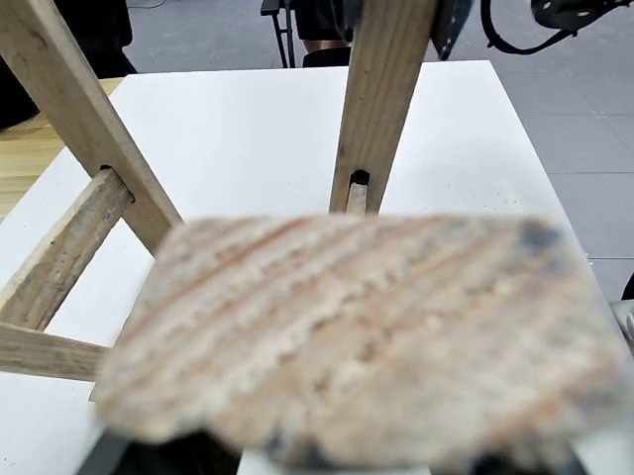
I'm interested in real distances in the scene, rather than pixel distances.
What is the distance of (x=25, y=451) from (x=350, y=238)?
31.7 centimetres

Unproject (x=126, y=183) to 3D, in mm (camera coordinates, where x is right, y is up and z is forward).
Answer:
(-88, 33, 133)

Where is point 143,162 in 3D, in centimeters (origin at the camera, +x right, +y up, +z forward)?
(-8.2, 4.3, 13.5)

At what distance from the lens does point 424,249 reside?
6.5 cm

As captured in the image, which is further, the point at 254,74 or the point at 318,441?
the point at 254,74

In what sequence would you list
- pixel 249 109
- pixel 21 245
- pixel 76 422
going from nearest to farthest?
pixel 76 422 < pixel 21 245 < pixel 249 109

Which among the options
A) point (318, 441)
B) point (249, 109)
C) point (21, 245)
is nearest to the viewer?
point (318, 441)

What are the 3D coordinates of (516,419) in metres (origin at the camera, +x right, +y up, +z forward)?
(0.030, -0.025, 0.047)

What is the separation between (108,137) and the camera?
123 millimetres

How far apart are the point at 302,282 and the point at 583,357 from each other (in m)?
0.06

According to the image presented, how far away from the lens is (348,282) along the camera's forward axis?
6.0 centimetres

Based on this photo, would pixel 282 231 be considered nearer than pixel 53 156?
Yes

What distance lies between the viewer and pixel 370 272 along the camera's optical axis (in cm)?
6.1

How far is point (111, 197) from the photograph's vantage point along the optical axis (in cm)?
12.8

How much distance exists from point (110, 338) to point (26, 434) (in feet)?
0.29

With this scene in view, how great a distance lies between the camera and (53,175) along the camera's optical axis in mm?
390

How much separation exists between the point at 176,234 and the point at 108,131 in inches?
3.37

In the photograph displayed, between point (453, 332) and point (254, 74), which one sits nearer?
point (453, 332)

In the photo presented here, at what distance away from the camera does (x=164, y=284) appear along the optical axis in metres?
0.06

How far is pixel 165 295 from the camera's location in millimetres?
61

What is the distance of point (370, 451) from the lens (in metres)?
0.05

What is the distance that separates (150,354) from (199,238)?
2.7cm

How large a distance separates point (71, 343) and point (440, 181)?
14.48 inches
